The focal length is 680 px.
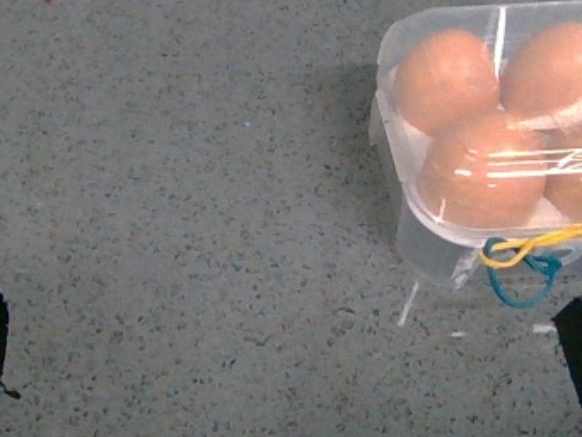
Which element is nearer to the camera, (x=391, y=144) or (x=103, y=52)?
(x=391, y=144)

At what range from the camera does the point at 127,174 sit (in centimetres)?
28.9

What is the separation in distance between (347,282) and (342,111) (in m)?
0.10

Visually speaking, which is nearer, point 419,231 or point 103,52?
point 419,231

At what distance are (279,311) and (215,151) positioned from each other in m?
0.09

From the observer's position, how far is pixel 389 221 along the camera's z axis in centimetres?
28.6

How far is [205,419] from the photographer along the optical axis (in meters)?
0.23

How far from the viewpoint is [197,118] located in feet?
1.03

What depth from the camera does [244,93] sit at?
0.33m

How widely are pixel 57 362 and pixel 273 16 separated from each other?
8.75 inches

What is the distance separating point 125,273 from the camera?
0.26 m

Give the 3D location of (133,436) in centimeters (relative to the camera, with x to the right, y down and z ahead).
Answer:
(-5.1, 7.0, 22.2)

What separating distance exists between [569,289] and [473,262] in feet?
0.16

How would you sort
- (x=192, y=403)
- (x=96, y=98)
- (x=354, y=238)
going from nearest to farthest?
1. (x=192, y=403)
2. (x=354, y=238)
3. (x=96, y=98)

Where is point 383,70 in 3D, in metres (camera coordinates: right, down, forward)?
(0.037, -0.060, 0.275)

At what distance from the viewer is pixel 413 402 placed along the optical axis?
0.24 meters

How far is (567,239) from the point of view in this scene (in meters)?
0.24

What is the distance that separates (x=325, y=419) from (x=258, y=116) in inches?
5.71

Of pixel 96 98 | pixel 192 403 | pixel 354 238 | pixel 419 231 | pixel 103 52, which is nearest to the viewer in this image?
pixel 192 403

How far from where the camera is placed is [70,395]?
228 mm

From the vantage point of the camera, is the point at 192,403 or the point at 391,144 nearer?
the point at 192,403

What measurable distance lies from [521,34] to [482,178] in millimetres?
75

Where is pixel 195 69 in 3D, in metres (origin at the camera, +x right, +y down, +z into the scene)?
(-0.048, -0.075, 0.337)
